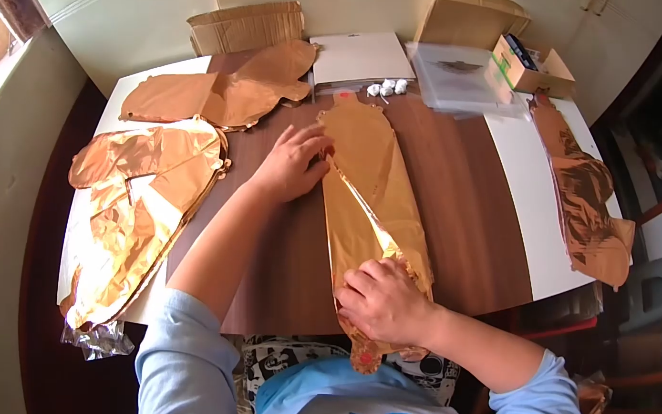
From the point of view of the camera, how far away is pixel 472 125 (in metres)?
0.480

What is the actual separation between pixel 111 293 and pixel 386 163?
0.485 metres

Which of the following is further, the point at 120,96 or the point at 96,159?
the point at 120,96

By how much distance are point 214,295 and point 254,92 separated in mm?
377

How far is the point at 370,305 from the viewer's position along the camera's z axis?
0.317 meters

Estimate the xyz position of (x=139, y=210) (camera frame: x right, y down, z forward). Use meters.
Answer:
(-0.319, 0.007, 0.414)

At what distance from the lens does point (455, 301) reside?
0.370 metres

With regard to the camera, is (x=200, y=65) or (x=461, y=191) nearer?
(x=461, y=191)

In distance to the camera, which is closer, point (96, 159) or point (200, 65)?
point (96, 159)

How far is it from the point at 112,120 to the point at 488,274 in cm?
79.9

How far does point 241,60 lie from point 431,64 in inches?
16.21

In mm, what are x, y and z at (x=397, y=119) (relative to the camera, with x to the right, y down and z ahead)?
(117, -153, 486)

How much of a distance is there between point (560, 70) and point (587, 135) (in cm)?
16.7

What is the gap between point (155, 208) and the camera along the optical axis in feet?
1.358

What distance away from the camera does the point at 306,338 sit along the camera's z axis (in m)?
0.590

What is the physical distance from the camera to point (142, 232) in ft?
1.298

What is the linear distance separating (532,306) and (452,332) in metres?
0.429

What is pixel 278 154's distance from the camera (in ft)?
1.285

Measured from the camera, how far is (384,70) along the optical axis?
521 mm

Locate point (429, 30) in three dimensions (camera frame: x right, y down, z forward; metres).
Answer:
(0.227, -0.398, 0.551)

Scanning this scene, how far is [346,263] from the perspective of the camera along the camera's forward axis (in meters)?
0.391
